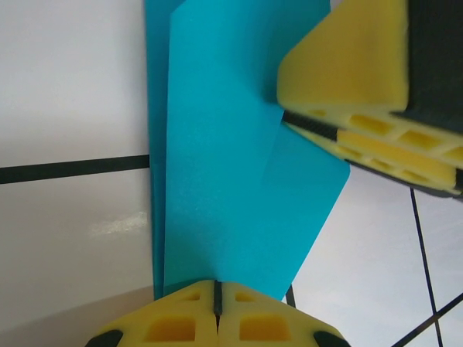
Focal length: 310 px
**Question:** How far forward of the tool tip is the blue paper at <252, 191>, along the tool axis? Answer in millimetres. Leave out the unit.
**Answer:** 29

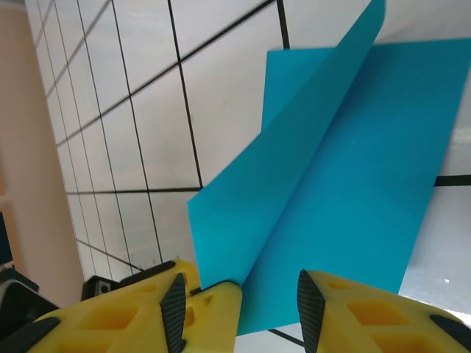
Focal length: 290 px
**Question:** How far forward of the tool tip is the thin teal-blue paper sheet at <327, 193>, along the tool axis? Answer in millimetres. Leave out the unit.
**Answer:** 61

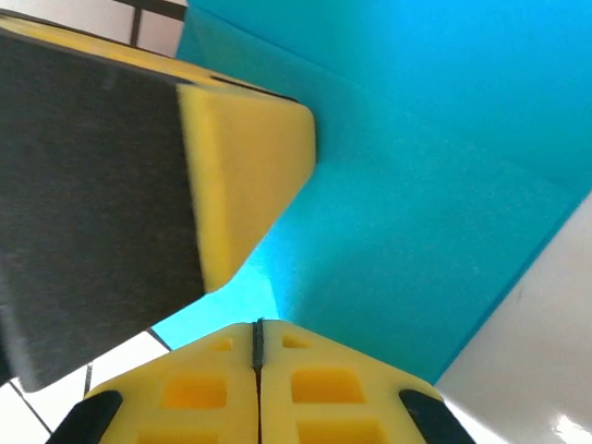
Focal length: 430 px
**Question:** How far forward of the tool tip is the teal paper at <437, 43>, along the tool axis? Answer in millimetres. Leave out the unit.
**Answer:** 15

